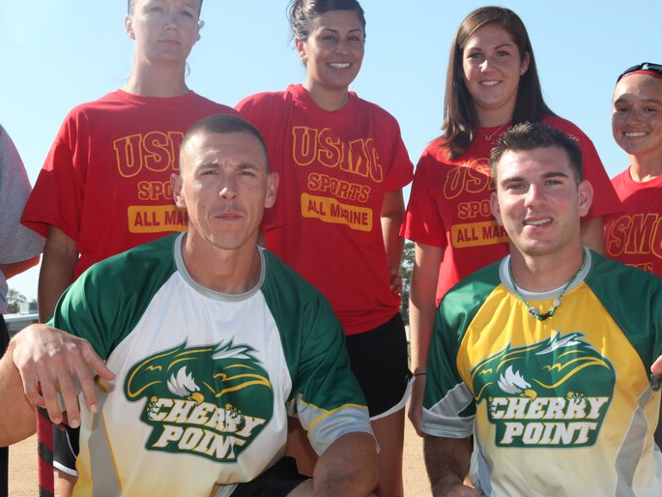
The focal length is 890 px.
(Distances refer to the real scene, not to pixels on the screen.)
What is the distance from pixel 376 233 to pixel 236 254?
139cm

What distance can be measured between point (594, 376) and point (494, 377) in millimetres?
371

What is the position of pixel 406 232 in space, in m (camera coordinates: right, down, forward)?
(0.42, -0.09, 4.94)

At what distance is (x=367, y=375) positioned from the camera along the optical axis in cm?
452

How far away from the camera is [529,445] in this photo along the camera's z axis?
3299 mm

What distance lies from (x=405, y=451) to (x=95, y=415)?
8.40 m

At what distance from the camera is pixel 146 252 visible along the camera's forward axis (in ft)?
11.4

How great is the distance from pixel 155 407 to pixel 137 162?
4.75 feet

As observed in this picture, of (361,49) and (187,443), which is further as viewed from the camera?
(361,49)

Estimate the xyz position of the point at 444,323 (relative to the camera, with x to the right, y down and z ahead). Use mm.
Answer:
(470, 311, 3689)

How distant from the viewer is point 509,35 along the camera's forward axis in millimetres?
4758

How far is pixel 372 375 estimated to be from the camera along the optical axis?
4534 millimetres

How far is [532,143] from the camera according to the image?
3.69 m

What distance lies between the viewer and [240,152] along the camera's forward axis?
353 centimetres

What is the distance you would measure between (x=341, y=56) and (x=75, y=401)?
2548 millimetres

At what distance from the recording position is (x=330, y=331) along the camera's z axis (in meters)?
3.54

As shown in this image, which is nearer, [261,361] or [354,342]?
[261,361]

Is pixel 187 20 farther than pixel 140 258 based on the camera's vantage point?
Yes

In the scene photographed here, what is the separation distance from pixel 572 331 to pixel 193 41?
253 centimetres

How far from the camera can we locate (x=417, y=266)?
479 cm

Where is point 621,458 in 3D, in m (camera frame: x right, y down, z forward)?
(1.06, 0.77, 3.25)
